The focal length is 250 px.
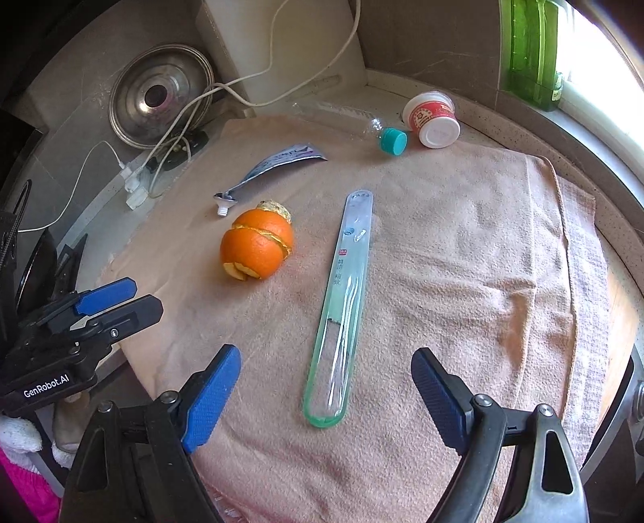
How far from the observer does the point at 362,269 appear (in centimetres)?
19.9

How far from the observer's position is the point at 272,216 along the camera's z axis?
0.201 m

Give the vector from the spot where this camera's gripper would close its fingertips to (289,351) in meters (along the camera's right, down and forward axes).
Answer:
(-0.027, 0.017, 0.047)

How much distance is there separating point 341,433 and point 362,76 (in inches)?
25.57

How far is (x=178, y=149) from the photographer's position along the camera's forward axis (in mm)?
466

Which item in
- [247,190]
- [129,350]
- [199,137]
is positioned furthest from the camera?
[199,137]

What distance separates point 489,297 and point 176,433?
19.8 centimetres

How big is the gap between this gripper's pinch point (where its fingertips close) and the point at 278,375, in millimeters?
62

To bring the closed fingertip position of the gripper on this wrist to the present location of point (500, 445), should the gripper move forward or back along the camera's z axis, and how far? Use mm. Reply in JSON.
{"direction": "back", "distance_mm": 83}

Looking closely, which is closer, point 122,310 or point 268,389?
point 122,310

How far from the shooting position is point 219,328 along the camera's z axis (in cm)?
20.6

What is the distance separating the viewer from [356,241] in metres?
0.217

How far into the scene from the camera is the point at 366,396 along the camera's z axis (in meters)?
0.148

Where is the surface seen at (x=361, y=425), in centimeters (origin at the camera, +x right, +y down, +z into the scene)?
(2.3, 9.4, 13.8)

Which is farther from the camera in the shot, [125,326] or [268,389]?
[268,389]

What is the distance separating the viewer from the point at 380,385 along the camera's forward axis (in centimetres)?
14.9

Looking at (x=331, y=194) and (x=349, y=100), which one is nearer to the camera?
(x=331, y=194)

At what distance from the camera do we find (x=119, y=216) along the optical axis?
429 millimetres

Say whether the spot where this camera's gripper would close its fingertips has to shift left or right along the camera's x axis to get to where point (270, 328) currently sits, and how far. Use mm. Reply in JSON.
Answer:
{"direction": "left", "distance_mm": 44}

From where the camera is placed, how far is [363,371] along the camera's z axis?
6.17 inches

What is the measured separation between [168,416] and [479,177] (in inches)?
12.70

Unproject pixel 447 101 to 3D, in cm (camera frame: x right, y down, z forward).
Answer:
(15.6, -22.6, 22.5)

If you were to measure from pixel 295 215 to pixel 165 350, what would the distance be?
196mm

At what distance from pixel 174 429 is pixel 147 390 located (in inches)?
7.60

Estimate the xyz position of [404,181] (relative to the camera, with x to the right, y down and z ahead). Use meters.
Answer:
(0.088, -0.109, 0.250)

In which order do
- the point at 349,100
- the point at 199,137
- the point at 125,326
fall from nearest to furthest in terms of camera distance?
the point at 125,326 < the point at 349,100 < the point at 199,137

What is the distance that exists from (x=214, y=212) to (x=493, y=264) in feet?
1.053
